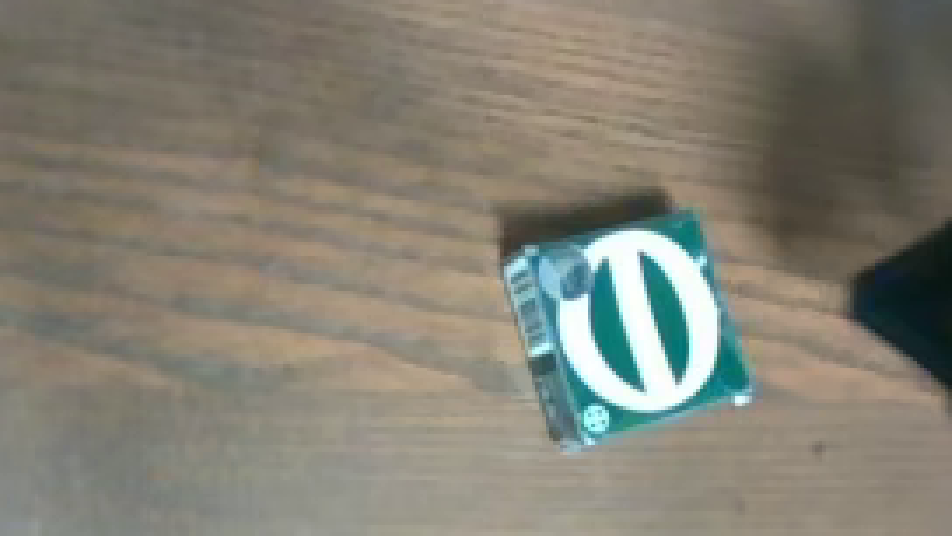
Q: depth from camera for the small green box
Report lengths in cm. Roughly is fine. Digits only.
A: 35
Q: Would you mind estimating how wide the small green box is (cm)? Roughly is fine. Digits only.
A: 6
